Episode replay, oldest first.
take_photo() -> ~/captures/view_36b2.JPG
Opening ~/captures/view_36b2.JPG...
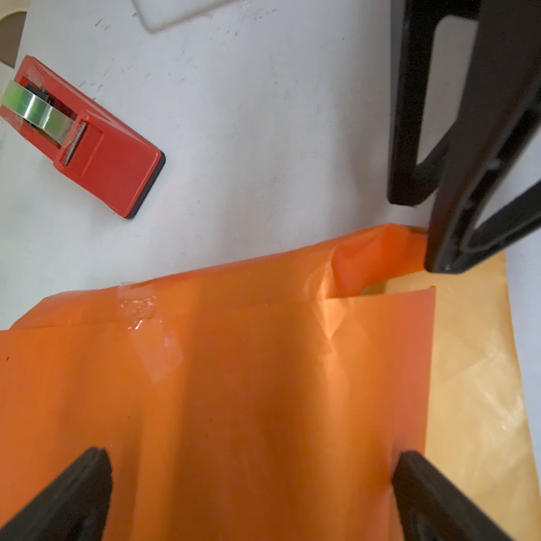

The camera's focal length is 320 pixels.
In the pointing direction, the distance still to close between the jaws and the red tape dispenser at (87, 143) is 19.0cm.
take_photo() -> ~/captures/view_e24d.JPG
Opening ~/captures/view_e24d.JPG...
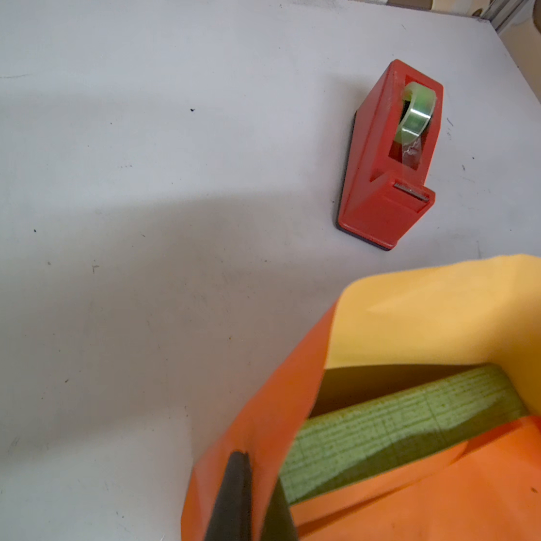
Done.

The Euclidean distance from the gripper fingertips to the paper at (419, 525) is 5.4cm.
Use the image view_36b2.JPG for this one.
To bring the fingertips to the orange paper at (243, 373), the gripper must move 0.2cm left, 1.0cm up and 2.9cm forward.
